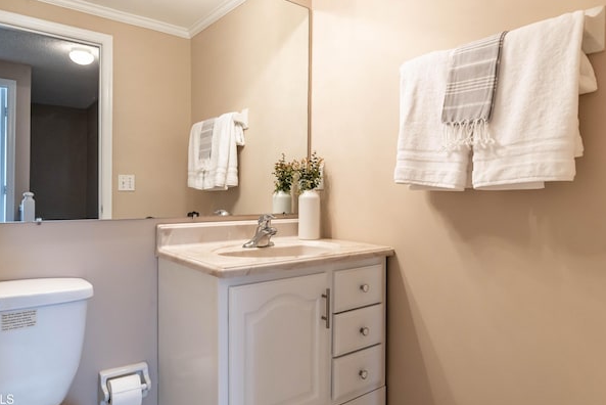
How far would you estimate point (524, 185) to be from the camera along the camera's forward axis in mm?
1042

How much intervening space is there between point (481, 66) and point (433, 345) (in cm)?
93

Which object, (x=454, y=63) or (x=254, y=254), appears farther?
(x=254, y=254)

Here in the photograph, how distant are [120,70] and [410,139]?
1.03 meters

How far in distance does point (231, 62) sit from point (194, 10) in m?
0.23

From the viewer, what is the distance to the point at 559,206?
1071 millimetres

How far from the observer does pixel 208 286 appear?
112cm

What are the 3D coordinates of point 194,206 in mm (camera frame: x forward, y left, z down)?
(1525, 424, 14)

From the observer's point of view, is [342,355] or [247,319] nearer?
[247,319]

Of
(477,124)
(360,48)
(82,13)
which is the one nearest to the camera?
(477,124)

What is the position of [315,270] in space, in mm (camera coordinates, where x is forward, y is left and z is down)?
(1272, -40, 223)

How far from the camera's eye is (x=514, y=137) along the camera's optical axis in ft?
3.39

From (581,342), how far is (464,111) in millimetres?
703

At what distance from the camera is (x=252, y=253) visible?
4.83 ft

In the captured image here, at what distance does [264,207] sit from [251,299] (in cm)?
69

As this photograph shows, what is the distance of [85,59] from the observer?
129 cm

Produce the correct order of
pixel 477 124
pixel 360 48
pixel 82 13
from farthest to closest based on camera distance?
pixel 360 48 > pixel 82 13 > pixel 477 124

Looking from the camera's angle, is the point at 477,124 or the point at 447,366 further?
the point at 447,366

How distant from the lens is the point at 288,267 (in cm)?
117

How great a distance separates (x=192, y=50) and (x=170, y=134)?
1.14 feet

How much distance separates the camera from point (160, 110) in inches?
57.2

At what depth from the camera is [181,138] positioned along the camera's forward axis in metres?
1.50

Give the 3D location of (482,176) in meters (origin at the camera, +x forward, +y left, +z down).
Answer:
(1.09, -0.51, -0.07)
